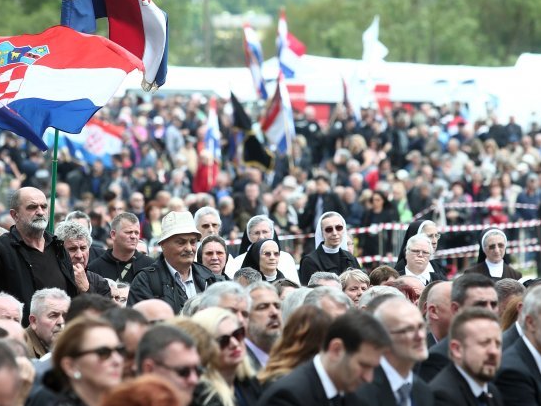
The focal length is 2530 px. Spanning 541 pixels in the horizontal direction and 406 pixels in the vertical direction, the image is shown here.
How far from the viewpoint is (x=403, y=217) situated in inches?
1540

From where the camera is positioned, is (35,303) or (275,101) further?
(275,101)

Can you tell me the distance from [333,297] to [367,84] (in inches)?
2136

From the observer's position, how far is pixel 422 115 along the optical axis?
65.0 m

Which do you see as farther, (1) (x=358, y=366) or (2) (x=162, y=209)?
(2) (x=162, y=209)

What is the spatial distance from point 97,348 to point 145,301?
9.40 feet

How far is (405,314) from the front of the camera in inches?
514

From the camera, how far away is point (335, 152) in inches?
2248

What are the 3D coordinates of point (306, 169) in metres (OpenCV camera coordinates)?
(0.78, -0.72, 54.58)

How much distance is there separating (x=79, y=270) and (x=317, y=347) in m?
7.09

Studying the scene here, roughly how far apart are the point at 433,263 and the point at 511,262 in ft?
55.1

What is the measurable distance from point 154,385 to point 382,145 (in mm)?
46765

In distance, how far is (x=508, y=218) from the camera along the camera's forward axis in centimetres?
4322

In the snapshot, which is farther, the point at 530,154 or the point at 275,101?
the point at 530,154

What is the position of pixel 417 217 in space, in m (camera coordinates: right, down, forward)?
(2.18, 0.21, 37.48)

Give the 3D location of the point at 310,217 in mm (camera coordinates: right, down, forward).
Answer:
(609, 221, 38477)

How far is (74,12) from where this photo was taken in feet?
74.9

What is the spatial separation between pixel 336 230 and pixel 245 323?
10.0 meters

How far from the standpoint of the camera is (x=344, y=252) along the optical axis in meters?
24.8

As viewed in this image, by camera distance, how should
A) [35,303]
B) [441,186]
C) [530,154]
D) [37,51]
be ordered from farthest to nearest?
1. [530,154]
2. [441,186]
3. [37,51]
4. [35,303]

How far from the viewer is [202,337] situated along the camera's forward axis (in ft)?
41.9

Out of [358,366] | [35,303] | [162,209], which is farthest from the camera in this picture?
[162,209]

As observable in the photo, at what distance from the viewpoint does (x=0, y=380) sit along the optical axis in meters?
10.6
